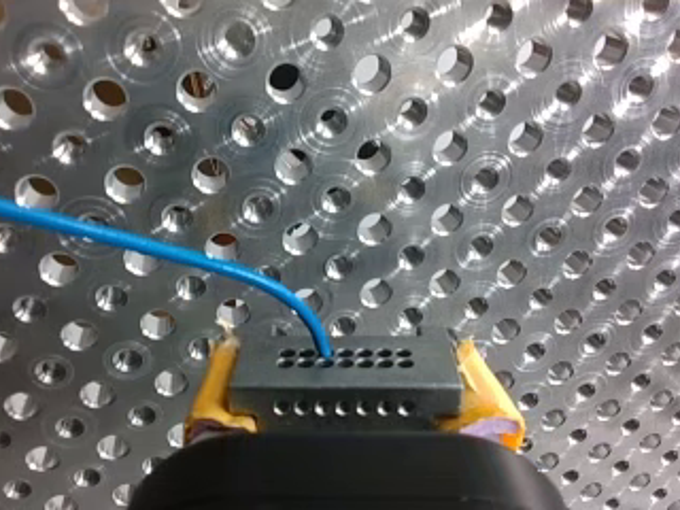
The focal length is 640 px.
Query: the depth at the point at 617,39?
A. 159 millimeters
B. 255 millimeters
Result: A.
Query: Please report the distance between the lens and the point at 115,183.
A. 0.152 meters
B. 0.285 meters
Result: A.
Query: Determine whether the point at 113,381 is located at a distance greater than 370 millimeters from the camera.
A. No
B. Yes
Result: A.
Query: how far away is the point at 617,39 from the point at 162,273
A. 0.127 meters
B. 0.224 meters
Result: A.
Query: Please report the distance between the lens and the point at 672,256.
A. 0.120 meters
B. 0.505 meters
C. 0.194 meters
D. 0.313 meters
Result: C.
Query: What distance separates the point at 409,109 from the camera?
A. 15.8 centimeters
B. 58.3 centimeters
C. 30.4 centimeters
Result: A.
